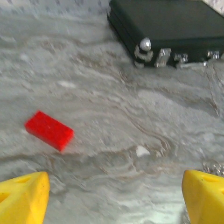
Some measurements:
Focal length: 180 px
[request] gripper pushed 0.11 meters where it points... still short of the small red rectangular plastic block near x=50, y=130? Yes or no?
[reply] yes
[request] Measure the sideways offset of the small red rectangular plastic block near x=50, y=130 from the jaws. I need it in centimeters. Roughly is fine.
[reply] Probably 9 centimeters to the left.
